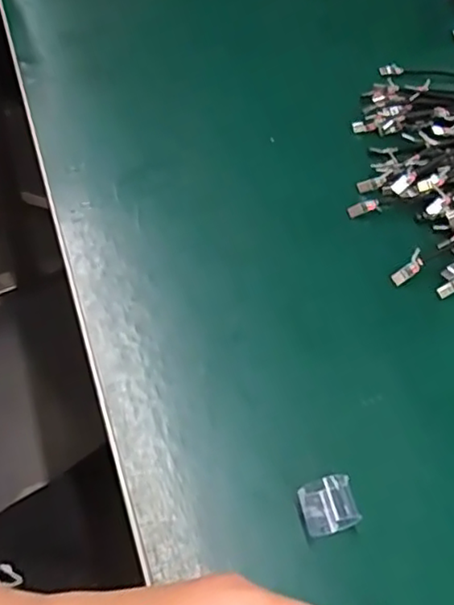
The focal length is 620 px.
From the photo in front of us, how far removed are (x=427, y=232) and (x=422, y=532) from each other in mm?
206

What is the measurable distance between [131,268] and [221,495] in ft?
0.515

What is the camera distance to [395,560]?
36.3 cm

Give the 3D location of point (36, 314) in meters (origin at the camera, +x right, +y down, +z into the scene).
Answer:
(-0.343, 0.014, 1.156)

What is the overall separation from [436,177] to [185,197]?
0.663 feet

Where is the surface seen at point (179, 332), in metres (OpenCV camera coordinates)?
(-0.031, 0.016, 0.414)

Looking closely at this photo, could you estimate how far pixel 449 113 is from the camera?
53.0 cm

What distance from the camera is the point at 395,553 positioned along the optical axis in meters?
0.365

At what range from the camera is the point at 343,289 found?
0.445 meters

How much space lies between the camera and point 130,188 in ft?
1.567

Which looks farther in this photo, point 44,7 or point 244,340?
point 44,7

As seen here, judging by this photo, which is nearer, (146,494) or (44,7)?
(146,494)

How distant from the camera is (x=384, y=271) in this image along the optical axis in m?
0.454

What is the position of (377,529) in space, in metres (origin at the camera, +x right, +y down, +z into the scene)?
(0.081, 0.117, 0.370)

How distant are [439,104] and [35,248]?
0.775 meters

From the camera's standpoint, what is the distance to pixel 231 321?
42.3 cm

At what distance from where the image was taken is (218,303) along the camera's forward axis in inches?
16.79

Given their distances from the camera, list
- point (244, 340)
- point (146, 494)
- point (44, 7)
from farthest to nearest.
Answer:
1. point (44, 7)
2. point (244, 340)
3. point (146, 494)

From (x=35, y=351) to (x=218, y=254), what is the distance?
2.669 feet

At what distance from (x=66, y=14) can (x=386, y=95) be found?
13.81 inches

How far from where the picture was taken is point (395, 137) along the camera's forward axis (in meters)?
0.516

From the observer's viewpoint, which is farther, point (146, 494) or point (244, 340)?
point (244, 340)

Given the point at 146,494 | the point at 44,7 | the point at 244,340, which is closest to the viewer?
the point at 146,494
